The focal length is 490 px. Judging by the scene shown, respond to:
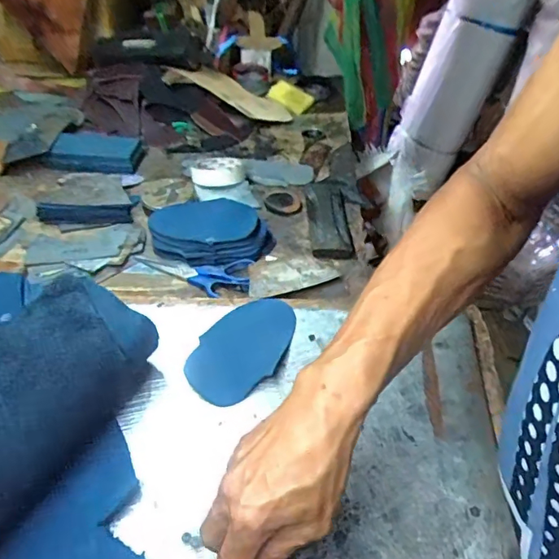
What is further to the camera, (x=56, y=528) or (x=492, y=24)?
(x=492, y=24)

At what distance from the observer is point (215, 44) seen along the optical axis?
99.9 centimetres

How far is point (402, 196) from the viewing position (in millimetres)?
1062

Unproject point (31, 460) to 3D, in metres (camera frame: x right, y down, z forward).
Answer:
(-0.187, 0.137, 0.371)

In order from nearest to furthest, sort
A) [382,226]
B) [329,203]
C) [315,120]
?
1. [329,203]
2. [315,120]
3. [382,226]

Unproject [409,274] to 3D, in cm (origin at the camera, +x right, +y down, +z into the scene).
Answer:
(9.4, -0.4, 35.3)

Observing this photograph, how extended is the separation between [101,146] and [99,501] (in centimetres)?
62.1

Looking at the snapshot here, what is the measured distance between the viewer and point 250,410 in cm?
45.7

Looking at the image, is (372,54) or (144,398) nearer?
(144,398)

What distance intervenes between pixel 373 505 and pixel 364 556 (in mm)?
38

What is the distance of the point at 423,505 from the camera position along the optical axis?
39.1cm

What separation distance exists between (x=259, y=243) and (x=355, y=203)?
0.186 meters

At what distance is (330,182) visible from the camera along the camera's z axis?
78.0 centimetres

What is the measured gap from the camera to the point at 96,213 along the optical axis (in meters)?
0.673

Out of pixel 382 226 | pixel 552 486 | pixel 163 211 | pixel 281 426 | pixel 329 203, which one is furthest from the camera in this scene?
pixel 382 226

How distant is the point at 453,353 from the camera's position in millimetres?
478

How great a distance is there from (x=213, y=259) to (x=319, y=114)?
1.645ft

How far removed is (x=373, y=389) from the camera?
12.28 inches

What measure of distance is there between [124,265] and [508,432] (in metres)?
0.477

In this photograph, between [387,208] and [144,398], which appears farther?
[387,208]

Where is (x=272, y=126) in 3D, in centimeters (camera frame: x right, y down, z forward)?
(-1.2, -29.0, 93.1)

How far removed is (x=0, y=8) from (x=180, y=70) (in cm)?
34.8

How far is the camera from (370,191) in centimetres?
128.2
